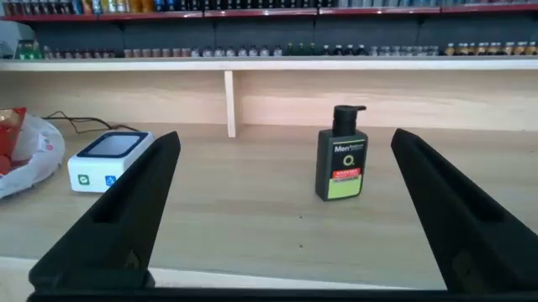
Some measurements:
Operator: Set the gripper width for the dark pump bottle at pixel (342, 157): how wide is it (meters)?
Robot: 0.065
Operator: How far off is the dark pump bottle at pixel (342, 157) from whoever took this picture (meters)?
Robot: 0.357
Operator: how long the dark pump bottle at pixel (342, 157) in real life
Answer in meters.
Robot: 0.127
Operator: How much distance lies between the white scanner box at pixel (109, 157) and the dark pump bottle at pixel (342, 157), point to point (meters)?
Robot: 0.328
